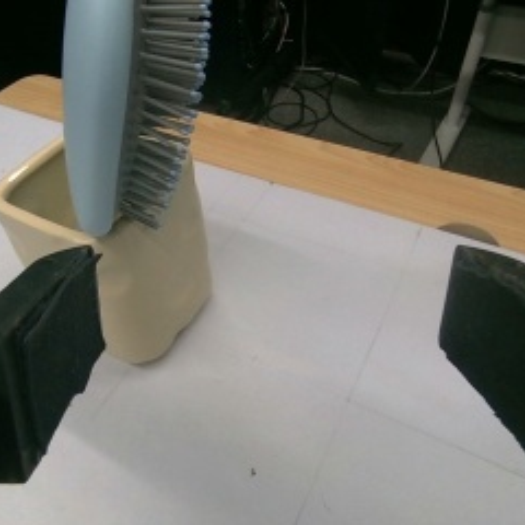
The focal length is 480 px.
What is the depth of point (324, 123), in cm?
160.4
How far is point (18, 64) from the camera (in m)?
1.369
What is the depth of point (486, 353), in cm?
8.6
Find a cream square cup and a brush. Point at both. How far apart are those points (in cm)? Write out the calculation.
Cream square cup: at (154, 276), depth ≈ 23.4 cm
Brush: at (136, 40), depth ≈ 13.1 cm
Difference across the image ≈ 6.9 cm
Depth difference = 23.4 - 13.1 = 10.3 cm
Distance = √(difference across the image² + depth difference²) = √(6.9² + 10.3²) = 12.4 cm
